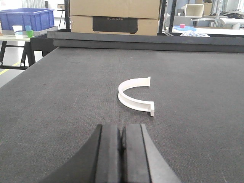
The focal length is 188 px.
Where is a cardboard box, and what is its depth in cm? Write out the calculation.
Location: (114, 8)
Opposite edges: (70, 17), (158, 17)
Size in pixels = 158 − 70 = 88 px
Real size ≈ 47.2 cm
Distance = focal length × real size ÷ size in pixels = 188 × 47.2 ÷ 88 = 100.8 cm
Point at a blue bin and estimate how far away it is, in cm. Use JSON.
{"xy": [27, 18], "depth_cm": 150.7}
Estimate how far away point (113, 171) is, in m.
0.072
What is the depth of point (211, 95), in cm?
54.5
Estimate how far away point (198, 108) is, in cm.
47.7
